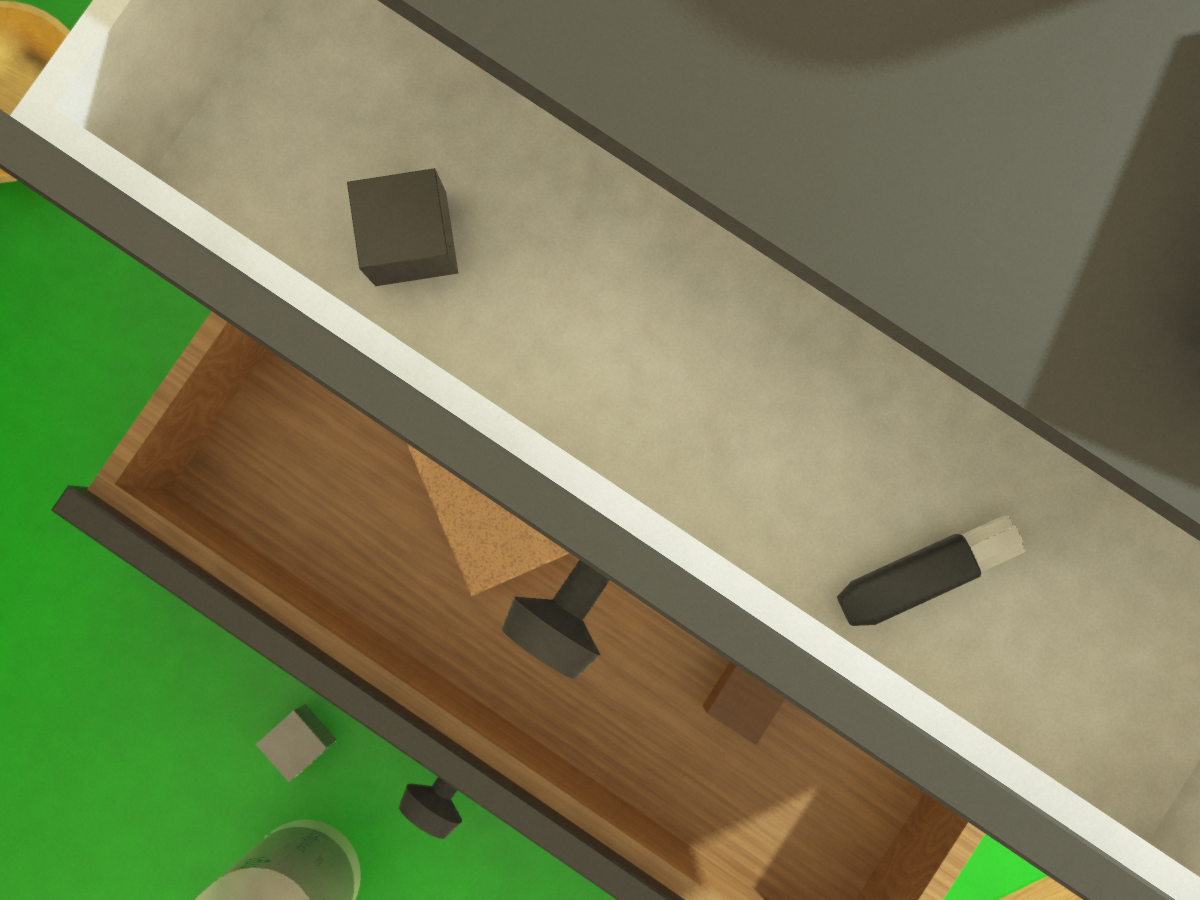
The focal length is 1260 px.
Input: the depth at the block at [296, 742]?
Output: ~56.2 centimeters
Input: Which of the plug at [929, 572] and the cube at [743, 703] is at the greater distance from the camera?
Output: The cube
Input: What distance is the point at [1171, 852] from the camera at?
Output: ~35.7 centimeters
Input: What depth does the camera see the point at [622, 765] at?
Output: ~56.7 centimeters
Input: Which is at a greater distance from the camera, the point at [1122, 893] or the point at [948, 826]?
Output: The point at [948, 826]
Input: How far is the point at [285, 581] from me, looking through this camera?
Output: ~54.6 centimeters
